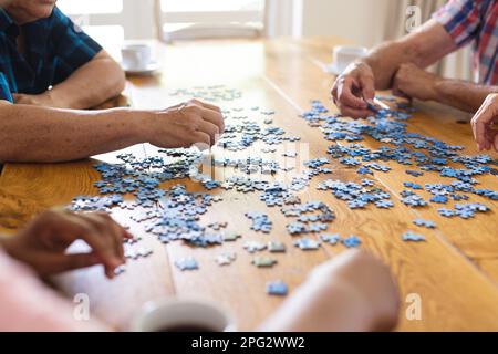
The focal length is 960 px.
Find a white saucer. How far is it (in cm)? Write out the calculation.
Pixel: (142, 71)
Opposite edges: (125, 72), (158, 68)
Apparent size = √((158 − 125)² + (72 − 68)²) = 33 px
Real size ≈ 14.0 cm
Distance = focal length × real size / apparent size = 960 × 14.0 / 33 = 407.3 cm
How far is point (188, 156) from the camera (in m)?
3.08
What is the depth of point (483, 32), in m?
4.00
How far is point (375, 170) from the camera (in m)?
2.97
